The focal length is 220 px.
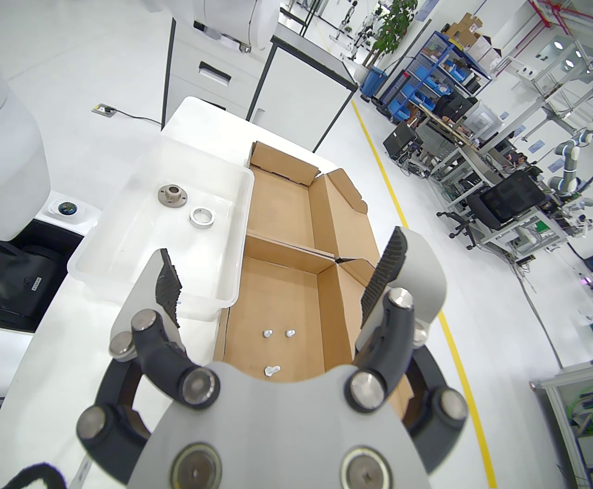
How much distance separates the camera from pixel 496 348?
6.334 feet

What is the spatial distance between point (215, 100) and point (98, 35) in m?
2.15

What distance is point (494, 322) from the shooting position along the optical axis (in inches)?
85.07

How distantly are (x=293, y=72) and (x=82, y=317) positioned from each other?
1026 millimetres

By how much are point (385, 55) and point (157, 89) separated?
5.70 m

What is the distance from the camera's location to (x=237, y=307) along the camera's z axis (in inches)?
15.54

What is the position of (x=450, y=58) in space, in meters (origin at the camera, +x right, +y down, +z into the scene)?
(3.588, -3.879, 4.455)

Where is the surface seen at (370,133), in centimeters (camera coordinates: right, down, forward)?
(149.4, -182.2, 387.4)

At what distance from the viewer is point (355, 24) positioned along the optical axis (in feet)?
16.55

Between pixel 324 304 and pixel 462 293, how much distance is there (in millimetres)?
2533

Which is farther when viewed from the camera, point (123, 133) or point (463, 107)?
point (463, 107)

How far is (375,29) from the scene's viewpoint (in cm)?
501.7

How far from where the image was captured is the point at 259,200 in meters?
0.58

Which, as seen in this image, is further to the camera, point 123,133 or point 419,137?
point 419,137

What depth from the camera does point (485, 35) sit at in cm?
401.4

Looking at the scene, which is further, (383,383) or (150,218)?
(150,218)

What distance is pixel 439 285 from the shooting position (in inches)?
3.21

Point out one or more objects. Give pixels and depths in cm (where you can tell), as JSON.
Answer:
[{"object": "small ring", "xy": [201, 217]}, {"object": "clear bin", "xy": [93, 264]}, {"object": "flanged hub", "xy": [173, 194], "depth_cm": 43.9}]
